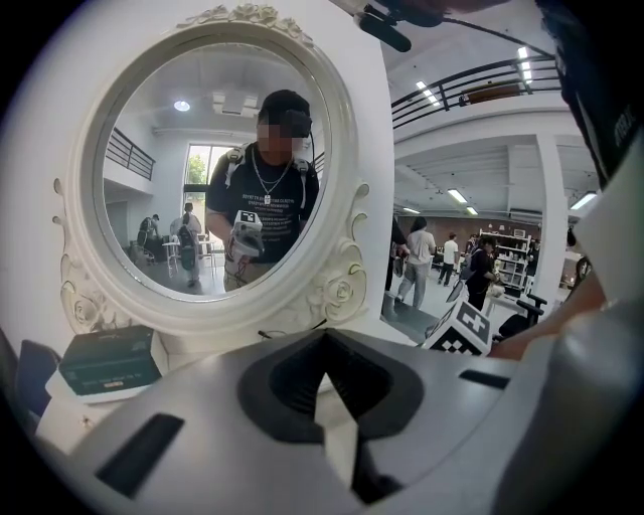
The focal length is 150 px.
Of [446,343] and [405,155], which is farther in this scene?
[405,155]

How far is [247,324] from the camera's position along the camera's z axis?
0.23 metres

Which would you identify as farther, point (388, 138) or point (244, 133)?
point (388, 138)

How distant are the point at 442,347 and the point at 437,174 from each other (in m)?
4.29

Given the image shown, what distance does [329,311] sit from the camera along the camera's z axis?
31.9cm

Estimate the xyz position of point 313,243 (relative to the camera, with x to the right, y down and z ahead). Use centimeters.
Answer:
(-1.7, -2.3, 26.5)

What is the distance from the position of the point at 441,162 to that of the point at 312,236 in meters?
3.64

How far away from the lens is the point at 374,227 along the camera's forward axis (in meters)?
0.40

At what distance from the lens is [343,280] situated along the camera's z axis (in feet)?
1.03

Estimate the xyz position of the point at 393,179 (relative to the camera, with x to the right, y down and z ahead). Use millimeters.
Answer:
(221, -244, 420)

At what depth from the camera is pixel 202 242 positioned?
0.724ft

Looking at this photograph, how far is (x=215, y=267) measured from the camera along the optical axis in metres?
0.24

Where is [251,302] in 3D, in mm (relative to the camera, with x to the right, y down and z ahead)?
(-118, 74, 229)

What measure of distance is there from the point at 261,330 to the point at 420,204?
20.304ft

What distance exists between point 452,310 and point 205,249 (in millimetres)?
389

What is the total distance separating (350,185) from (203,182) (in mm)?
269

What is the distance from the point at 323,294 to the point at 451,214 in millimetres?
6514

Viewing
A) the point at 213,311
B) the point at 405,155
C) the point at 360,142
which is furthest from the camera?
the point at 405,155

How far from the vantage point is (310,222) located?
0.28 m

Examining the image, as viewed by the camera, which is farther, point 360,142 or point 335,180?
point 360,142

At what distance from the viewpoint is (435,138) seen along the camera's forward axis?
1626 mm

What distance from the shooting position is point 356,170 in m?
0.28

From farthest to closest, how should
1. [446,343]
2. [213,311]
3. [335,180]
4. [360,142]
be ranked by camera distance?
[360,142] > [335,180] > [213,311] > [446,343]
